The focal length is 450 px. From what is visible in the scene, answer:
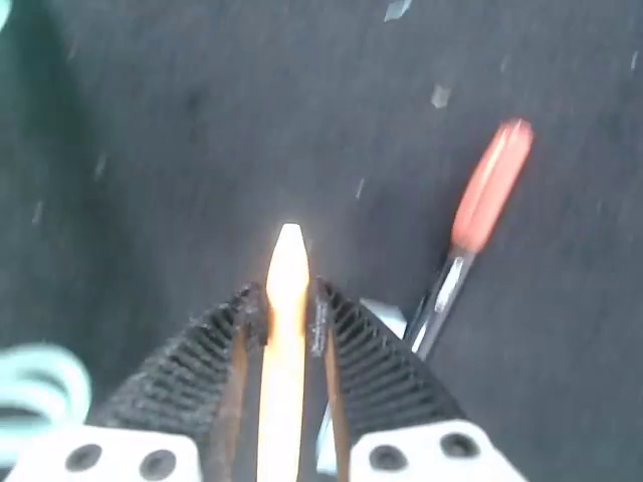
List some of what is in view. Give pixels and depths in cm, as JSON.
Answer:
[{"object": "red-capped pen", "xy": [487, 192], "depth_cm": 14.9}, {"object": "mint strap", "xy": [35, 391], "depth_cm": 16.9}, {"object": "yellow pencil", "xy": [285, 271], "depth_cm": 13.1}]

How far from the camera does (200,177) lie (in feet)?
0.50

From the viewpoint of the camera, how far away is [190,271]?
0.16m

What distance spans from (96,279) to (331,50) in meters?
0.11

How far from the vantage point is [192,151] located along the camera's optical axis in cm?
15.1

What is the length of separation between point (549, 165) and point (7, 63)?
18.0 centimetres

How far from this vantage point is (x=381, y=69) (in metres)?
0.15

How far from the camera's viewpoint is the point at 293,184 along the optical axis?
0.15 meters

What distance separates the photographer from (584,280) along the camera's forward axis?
16.3cm

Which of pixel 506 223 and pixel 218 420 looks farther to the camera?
pixel 506 223

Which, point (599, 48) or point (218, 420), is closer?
point (218, 420)

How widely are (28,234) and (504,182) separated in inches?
6.40

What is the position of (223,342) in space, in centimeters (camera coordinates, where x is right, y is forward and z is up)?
(-2.5, 10.5, -2.4)

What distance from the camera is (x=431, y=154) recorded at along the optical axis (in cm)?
15.2

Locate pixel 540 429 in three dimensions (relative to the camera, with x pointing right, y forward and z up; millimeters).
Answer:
(82, 178, -73)

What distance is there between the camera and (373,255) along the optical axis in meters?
0.16

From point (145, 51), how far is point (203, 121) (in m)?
0.03
